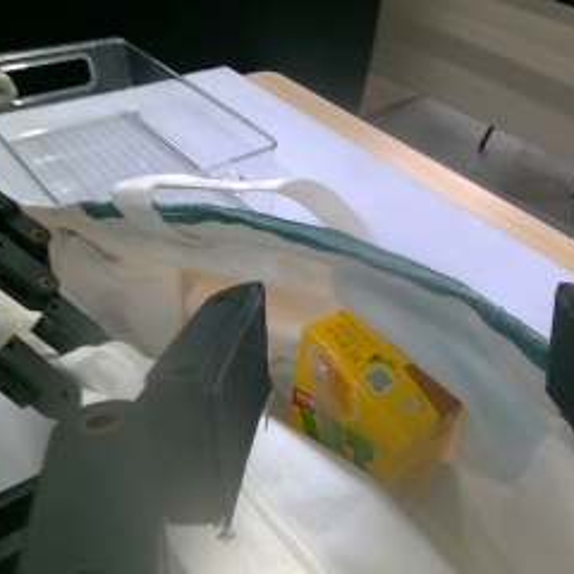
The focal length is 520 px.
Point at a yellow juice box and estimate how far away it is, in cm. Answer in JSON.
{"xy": [371, 407], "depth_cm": 19.1}
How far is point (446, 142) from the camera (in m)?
2.129
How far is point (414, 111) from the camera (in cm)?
230.2
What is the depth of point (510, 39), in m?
1.499
